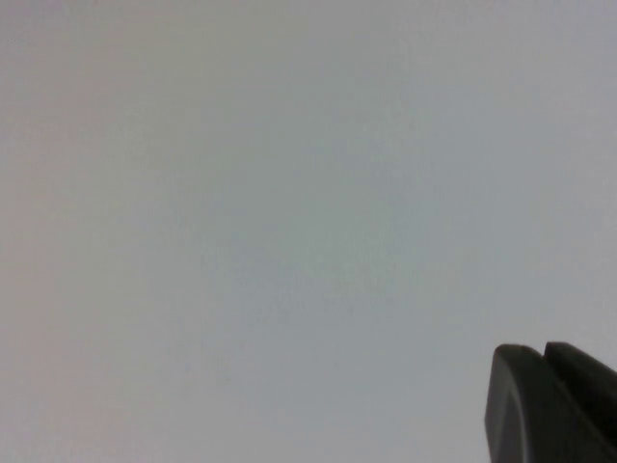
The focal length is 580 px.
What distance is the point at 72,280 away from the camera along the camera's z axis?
45.5 centimetres

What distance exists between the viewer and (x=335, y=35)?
44.5 centimetres

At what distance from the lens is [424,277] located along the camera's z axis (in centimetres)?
46.2

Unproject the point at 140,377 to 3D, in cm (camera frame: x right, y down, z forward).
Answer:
(-13.4, 11.0, 46.3)

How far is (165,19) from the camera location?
17.13 inches

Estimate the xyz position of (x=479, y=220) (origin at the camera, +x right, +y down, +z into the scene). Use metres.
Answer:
(0.132, -0.013, 0.461)

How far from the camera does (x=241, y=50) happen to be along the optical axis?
442 millimetres

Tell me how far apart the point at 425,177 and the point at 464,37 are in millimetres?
110

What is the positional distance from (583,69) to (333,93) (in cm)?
19.3

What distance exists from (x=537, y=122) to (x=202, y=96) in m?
0.257

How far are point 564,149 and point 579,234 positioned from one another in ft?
0.225

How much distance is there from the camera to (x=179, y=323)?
460 mm

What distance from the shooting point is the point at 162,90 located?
0.443 m

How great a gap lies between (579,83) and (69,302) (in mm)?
427

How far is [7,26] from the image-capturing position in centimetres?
43.0

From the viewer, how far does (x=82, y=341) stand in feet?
1.505

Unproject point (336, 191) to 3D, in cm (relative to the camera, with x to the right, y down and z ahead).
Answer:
(2.0, -3.6, 45.5)

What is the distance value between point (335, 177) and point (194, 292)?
142 millimetres
